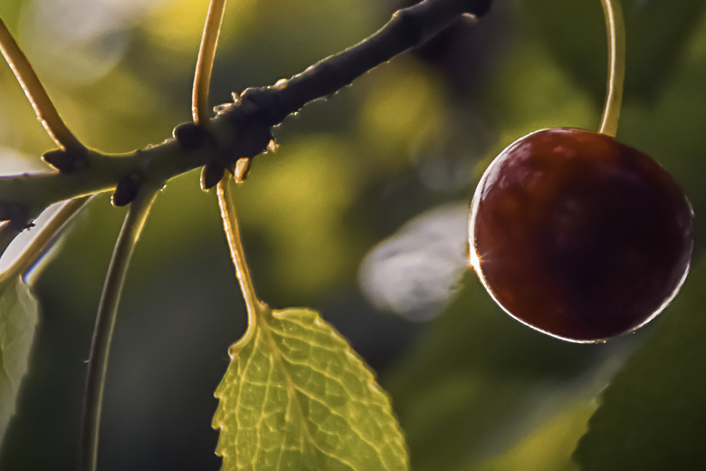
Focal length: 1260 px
How far back from the lens is the green leaf at (306, 443) (cm)? Answer in JSON.
Answer:
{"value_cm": 12.0}
So how far away from us is the cherry tree twig in this picture (cm)? Answer in JSON.
Answer:
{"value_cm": 10.4}
Can you tell how far the red cherry at (578, 235) is from the camera (cm)? Answer in JSON.
Answer:
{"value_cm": 11.1}
With pixel (664, 384) as zero, what's the depth of pixel (661, 194) (cm)? Answer in JSON.
Answer:
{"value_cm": 2.0}
Compute the depth of pixel (369, 436) in camera coordinates. Give it in cm. Answer in JSON.
Answer:
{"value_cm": 11.9}
Pixel (325, 435) — depth (cm)? Answer in JSON.
Answer:
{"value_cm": 12.0}
What is the distance between the cherry tree twig at (403, 24) and pixel (325, 435), measured point to point (cm)? Answer in JSON.
Answer:
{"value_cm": 4.2}
From the green leaf at (306, 443), how far is the red cherry at (578, 235) (cm)? Answer in JSON.
Answer:
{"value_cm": 3.3}
